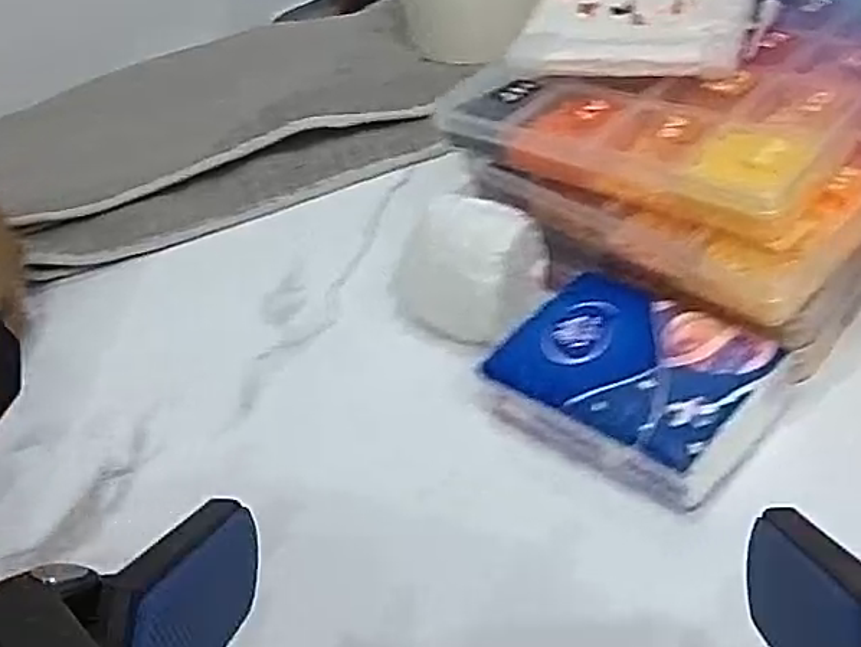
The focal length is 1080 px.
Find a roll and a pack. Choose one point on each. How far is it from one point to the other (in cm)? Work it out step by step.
Roll: pixel (467, 265), depth ≈ 31.8 cm
Pack: pixel (637, 381), depth ≈ 28.1 cm
Gap in the image plane ≈ 5.5 cm
Depth gap = 31.8 − 28.1 = 3.7 cm
Total distance = √(gap in the image plane² + depth gap²) = √(5.5² + 3.7²) = 6.6 cm
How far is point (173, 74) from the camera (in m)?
0.531
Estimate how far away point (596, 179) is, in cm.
30.7
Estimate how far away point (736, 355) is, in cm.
28.3
